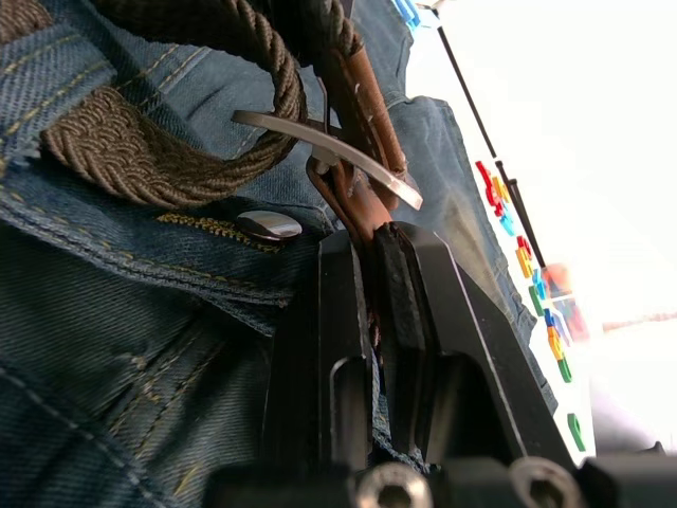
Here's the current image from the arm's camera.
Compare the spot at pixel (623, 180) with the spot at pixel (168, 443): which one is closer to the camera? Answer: the spot at pixel (168, 443)
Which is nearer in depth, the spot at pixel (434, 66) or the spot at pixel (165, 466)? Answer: the spot at pixel (165, 466)
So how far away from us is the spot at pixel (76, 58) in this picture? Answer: ~8.3 cm
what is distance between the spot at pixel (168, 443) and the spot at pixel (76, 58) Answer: ~8.0 cm
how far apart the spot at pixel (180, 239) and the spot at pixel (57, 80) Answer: ~3.7 cm
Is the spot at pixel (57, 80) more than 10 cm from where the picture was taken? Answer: no
